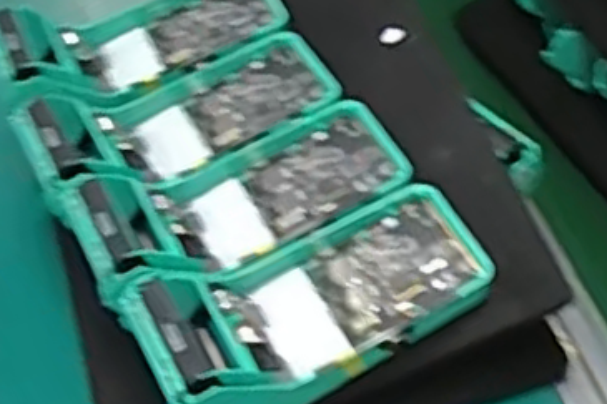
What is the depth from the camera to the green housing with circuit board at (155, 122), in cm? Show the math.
Edges: (22, 146), (339, 89)
Physical size across the view ≈ 18.6 cm
Size in pixels = √((339 - 22)² + (146 - 89)²) = 322 px
Focal length ≈ 1010 px
Depth = focal length × physical size / size in pixels = 1010 × 18.6 / 322 = 58.3 cm
